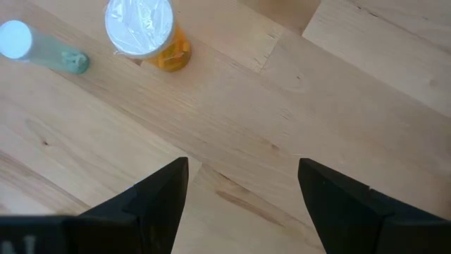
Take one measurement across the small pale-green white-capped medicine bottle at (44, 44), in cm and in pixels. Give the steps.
Real size: about 2.4 cm
Edge pixels: (40, 64), (47, 34)
Size in the image = sqrt((47 - 40)^2 + (64 - 34)^2) = 31 px
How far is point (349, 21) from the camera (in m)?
0.197
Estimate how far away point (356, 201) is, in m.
0.066
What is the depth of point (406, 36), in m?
0.193
